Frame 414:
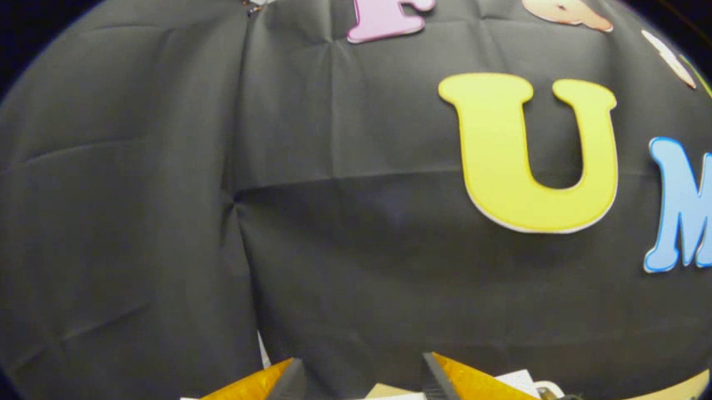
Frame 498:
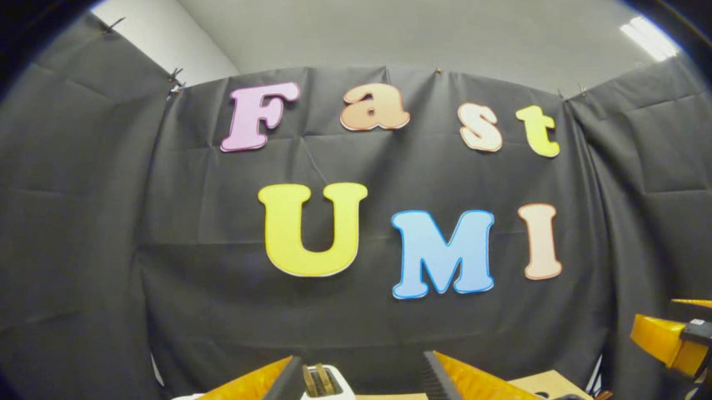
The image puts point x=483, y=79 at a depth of 102 cm.
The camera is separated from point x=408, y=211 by 87 cm.
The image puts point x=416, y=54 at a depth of 189 cm.
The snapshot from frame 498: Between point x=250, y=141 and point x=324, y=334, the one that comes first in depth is point x=324, y=334.
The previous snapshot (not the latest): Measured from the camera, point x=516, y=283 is 41 cm away.
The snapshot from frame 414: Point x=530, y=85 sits 39 cm from the camera.
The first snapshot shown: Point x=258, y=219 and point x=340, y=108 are 36 cm apart.
